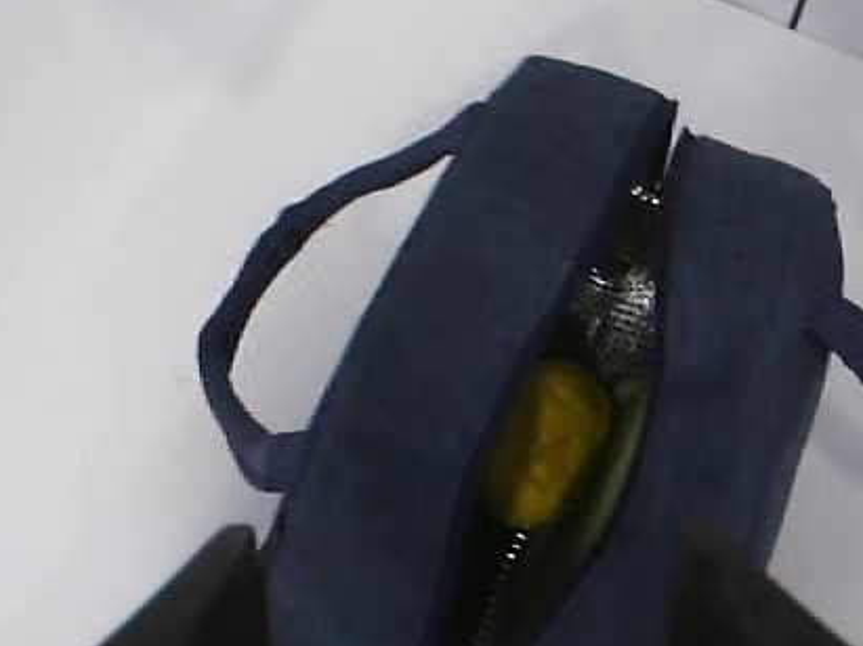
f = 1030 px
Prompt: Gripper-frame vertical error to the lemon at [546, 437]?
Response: down by 10.3 centimetres

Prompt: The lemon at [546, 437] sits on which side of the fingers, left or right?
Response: right

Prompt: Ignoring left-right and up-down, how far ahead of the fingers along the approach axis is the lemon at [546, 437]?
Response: ~23.3 centimetres

